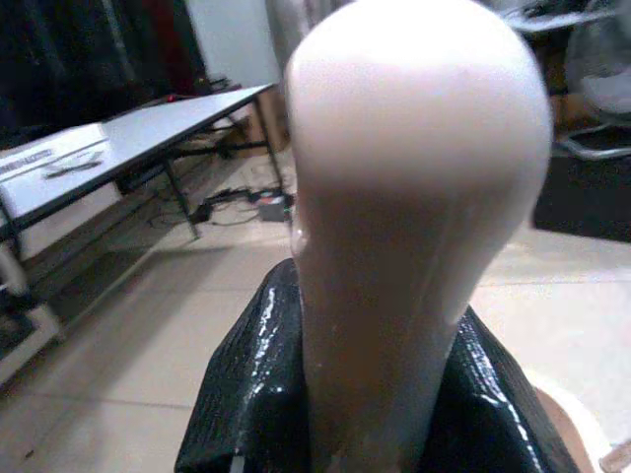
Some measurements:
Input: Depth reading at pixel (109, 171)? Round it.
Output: 0.83 m
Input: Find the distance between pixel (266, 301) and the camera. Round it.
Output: 0.07 m
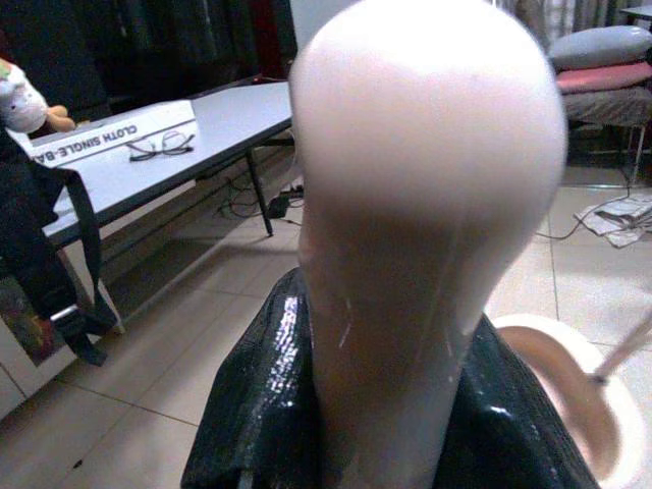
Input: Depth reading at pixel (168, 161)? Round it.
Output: 0.75 m
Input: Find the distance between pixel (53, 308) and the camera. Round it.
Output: 0.45 m
